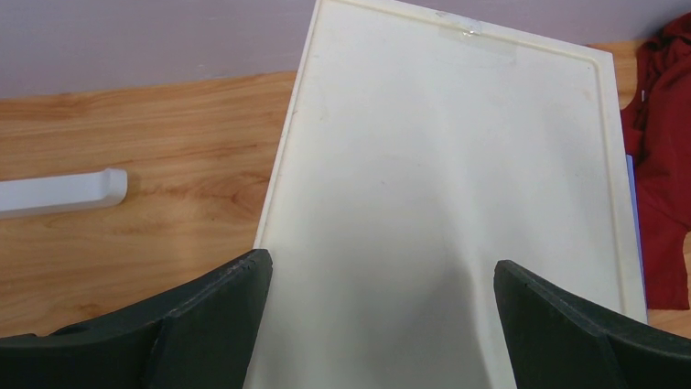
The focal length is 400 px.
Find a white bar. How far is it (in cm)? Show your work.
Position in the image: (57, 191)
Edges: (55, 175), (59, 213)
Apparent size = sqrt((59 - 55)^2 + (213 - 175)^2) = 38 px
Actual size: about 3.5 cm
Depth = focal length * actual size / apparent size = 400 * 3.5 / 38 = 36.8 cm
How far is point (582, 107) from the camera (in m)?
0.207
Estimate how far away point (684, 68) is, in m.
0.525
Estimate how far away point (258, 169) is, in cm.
42.1
